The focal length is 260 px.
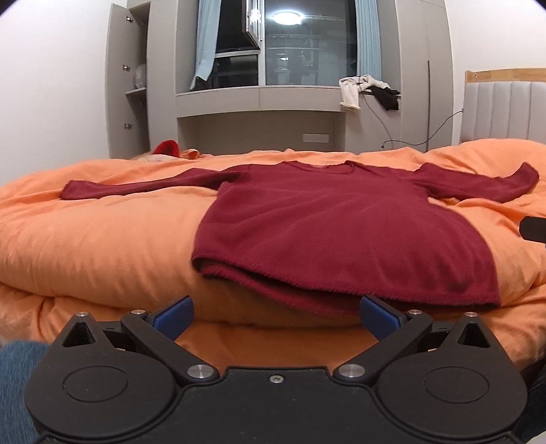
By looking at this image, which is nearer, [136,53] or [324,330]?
[324,330]

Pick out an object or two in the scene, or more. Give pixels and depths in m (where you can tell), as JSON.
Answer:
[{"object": "orange duvet", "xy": [84, 246], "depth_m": 0.243}, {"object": "padded headboard", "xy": [504, 108]}]

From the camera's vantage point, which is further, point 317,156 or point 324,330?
point 317,156

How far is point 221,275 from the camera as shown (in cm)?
22.8

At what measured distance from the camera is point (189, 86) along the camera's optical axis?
208.3 cm

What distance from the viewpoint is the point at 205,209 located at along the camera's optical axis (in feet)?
1.047

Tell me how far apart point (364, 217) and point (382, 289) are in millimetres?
117

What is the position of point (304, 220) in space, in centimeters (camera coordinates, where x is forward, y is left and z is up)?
(28.4, -3.5, 0.1)

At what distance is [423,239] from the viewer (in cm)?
25.1

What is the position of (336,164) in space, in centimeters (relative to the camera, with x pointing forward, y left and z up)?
(68.1, -17.5, 15.9)

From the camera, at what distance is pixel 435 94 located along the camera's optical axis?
5.628 feet

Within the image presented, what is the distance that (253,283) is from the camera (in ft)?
0.654

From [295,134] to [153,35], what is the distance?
5.701 feet

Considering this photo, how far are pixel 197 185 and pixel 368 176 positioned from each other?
0.402 m

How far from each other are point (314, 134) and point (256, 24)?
137.3 cm

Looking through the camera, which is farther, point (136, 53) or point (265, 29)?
point (265, 29)

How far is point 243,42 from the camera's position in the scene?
227.6 centimetres

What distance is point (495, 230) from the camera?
11.15 inches
